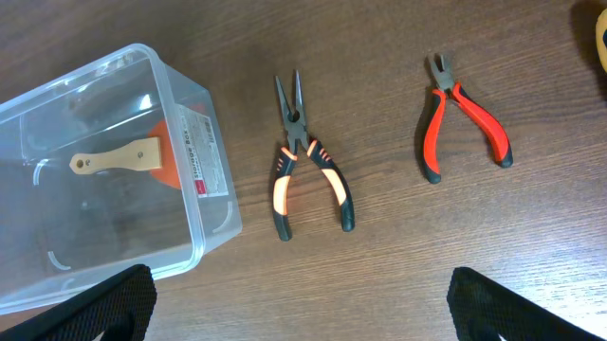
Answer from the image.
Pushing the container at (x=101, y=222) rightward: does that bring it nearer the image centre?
Yes
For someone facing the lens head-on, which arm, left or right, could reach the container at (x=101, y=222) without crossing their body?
Right
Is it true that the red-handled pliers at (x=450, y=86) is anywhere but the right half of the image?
No
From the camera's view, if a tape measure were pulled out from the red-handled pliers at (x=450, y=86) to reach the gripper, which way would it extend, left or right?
Left
